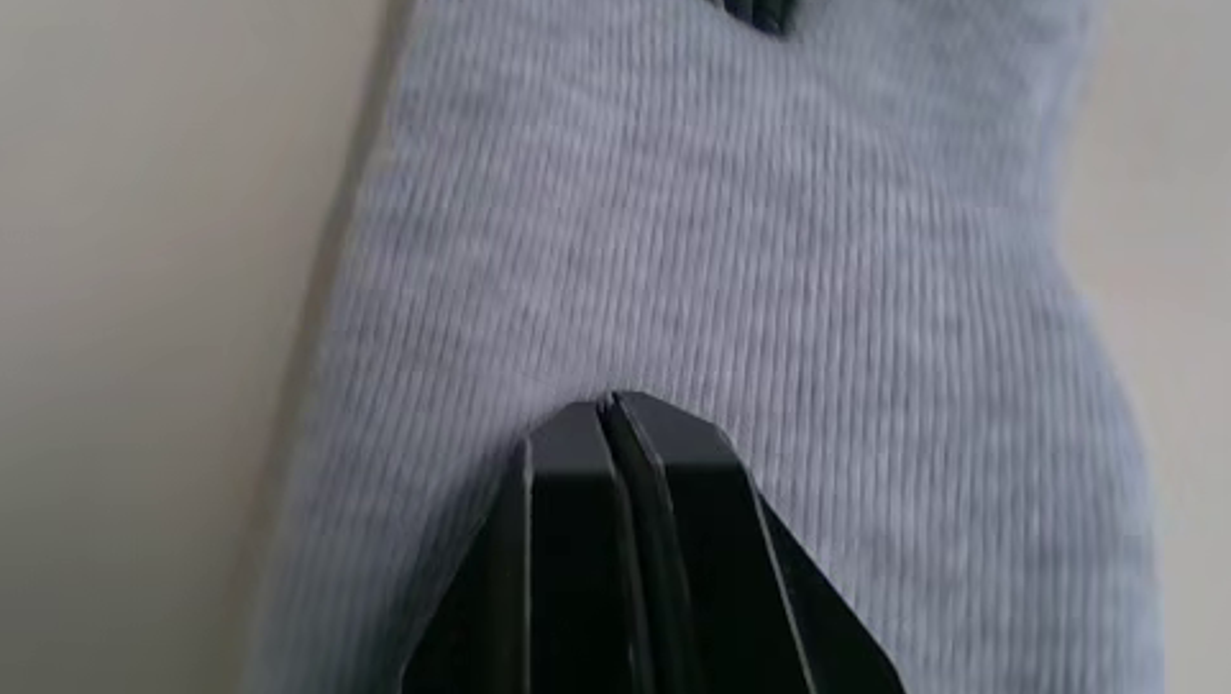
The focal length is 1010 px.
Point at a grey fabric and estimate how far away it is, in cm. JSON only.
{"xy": [792, 239], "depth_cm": 10.4}
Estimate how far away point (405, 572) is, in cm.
8.2
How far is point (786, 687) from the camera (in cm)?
6.1
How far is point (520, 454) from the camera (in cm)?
7.8
